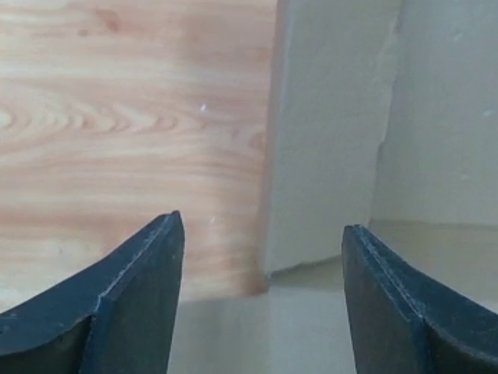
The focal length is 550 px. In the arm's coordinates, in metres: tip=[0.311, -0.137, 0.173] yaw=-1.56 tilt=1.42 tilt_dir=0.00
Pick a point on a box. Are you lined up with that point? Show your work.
Box: at (487, 96)
Going straight down, the gripper lands at: (235, 359)
Gap right in the image ≈ 0.125 m
Gap up in the image ≈ 0.124 m
Image right, in the arm's axes = (cos(yaw), sin(yaw)) = (cos(-1.56), sin(-1.56)) = (0.011, -1.000)
Image up, in the arm's axes = (-sin(yaw), cos(yaw)) = (1.000, 0.011)
Move = gap right × image right + gap up × image up = 0.125 × (0.011, -1.000) + 0.124 × (1.000, 0.011) = (0.125, -0.124) m
Goal = tip + move = (0.311, -0.137) + (0.125, -0.124) = (0.436, -0.261) m
Distance to move = √(0.125² + (-0.124)²) = 0.176 m
Lined up (within 0.02 m)? 0.176 ≥ 0.02, so no
